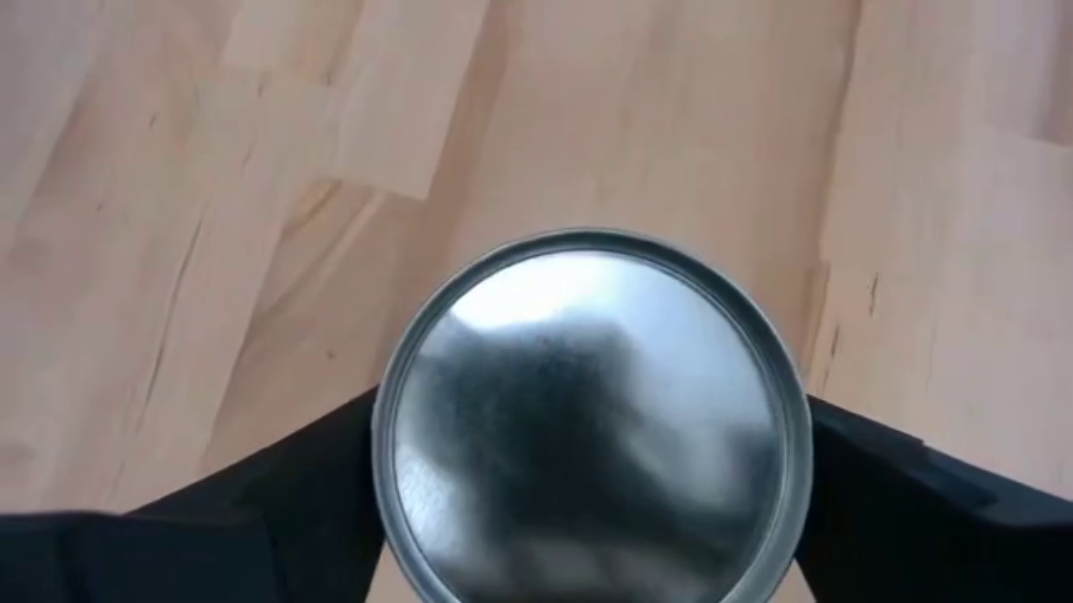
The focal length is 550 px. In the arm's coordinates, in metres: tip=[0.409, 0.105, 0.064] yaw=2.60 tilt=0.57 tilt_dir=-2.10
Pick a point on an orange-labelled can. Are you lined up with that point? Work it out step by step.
Orange-labelled can: pixel (590, 417)
Spot straight below the gripper: (586, 397)
Error right in the picture ≈ -0.002 m
Error up in the picture ≈ -0.004 m
Picture right, in the arm's axes = (cos(yaw), sin(yaw)) = (cos(2.60), sin(2.60)) = (-0.857, 0.516)
Picture up, in the arm's axes = (-sin(yaw), cos(yaw)) = (-0.516, -0.857)
Move = error right × picture right + error up × picture up = -0.002 × (-0.857, 0.516) + (-0.004) × (-0.516, -0.857) = (0.004, 0.002) m
Goal = tip + move = (0.409, 0.105) + (0.004, 0.002) = (0.413, 0.107) m
Distance to move = √(0.004² + 0.002²) = 0.004 m
Lined up (within 0.02 m)? 0.004 < 0.02, so yes
